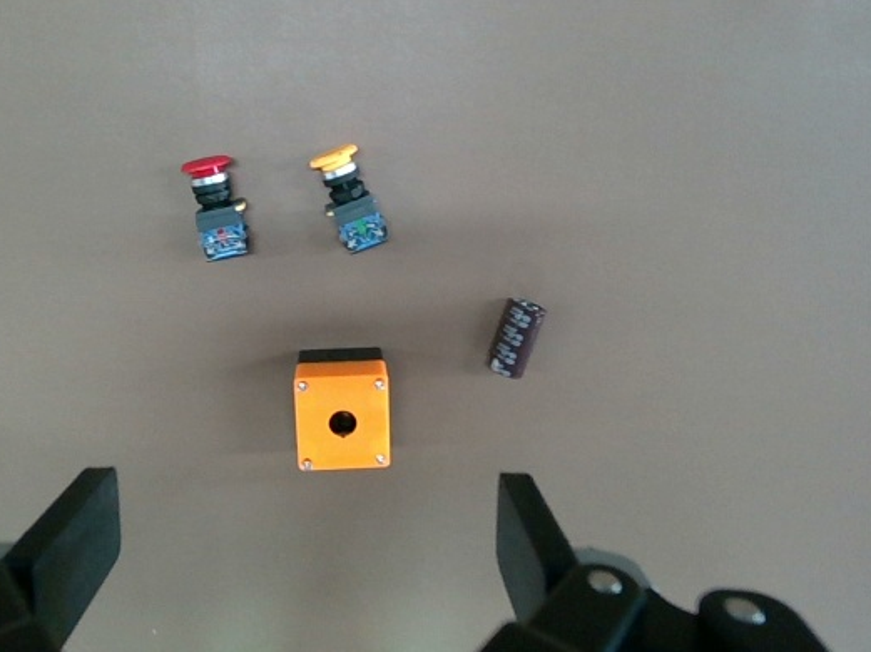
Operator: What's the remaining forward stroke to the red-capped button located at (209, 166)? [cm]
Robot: 33.9 cm
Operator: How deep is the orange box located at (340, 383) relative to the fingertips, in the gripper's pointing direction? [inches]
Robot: 12.8 in
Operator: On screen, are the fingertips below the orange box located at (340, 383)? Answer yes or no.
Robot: yes
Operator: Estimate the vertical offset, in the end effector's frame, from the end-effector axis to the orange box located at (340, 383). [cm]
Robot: 7.8 cm down
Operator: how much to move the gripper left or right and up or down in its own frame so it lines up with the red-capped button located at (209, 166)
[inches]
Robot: 3.8 in to the left, 3.4 in up
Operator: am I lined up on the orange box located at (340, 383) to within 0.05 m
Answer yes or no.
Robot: no
